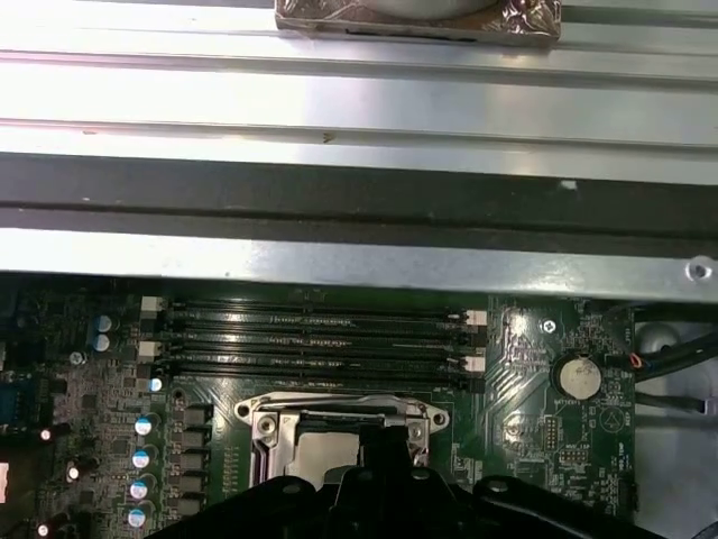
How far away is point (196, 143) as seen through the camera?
0.809ft

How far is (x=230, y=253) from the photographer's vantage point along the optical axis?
69 mm

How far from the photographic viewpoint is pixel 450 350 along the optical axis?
21.2 cm

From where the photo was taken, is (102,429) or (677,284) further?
(102,429)

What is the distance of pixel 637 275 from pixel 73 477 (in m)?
0.235

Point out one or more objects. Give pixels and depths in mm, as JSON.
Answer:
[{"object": "cover", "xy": [337, 417], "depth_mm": 208}]

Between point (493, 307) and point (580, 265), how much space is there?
15.2 centimetres

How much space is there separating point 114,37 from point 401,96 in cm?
16.5

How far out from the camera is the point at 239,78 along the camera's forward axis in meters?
0.249

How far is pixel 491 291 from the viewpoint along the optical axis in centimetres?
7.0

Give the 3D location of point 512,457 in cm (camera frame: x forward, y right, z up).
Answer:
(21.3, 7.5, -8.8)

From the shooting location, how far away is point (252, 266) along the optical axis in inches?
2.73

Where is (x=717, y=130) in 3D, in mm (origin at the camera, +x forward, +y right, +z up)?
(247, 203, 81)

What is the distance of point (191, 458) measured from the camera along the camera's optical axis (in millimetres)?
205

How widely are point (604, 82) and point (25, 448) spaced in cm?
34.9

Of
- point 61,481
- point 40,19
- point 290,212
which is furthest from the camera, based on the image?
point 40,19

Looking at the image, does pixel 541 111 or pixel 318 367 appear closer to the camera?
pixel 318 367

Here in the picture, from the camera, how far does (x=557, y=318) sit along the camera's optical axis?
218mm
